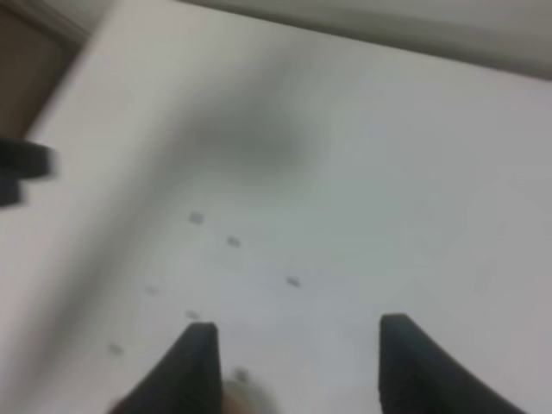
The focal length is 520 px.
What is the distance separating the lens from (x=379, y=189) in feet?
1.327

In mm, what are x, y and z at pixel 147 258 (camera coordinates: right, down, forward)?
(-131, 49, 537)

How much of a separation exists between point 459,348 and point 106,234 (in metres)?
0.410

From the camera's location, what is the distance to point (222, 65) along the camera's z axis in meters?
0.587

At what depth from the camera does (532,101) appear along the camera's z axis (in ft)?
1.173

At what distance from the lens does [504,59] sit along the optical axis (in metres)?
0.399

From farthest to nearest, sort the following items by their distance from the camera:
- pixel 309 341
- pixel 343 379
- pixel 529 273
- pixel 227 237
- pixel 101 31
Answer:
pixel 101 31
pixel 227 237
pixel 309 341
pixel 343 379
pixel 529 273

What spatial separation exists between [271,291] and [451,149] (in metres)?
0.178

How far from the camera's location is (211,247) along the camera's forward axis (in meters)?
0.489

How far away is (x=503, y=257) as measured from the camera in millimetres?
332

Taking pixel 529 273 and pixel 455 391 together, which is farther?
pixel 529 273

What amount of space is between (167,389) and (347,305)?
307mm

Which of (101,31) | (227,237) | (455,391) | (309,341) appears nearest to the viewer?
(455,391)

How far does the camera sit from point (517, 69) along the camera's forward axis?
39.6cm

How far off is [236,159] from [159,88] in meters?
0.191

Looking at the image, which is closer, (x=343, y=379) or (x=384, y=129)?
(x=343, y=379)

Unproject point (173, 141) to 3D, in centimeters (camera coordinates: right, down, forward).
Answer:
(-11.3, -7.7, 58.6)

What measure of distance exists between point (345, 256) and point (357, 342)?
6.6 cm

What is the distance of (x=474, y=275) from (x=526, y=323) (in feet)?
0.138

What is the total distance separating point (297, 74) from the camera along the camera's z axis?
509 millimetres

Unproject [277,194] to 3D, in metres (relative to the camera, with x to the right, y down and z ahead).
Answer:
(0.003, -0.014, 0.465)

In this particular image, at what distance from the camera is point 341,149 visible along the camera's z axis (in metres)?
0.441

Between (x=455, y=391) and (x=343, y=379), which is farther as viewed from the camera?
(x=343, y=379)
